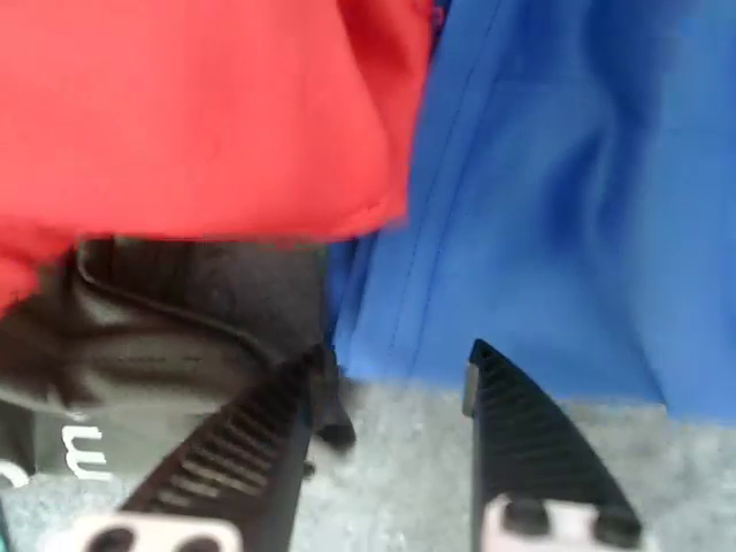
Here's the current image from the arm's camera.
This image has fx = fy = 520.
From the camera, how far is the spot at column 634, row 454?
approx. 6.7 in

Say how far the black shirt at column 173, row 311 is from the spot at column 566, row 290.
approx. 4.2 in

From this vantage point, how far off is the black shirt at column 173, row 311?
approx. 5.7 in

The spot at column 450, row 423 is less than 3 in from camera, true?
no

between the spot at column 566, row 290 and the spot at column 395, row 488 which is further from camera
the spot at column 395, row 488

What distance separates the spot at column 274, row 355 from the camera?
approx. 6.0 in

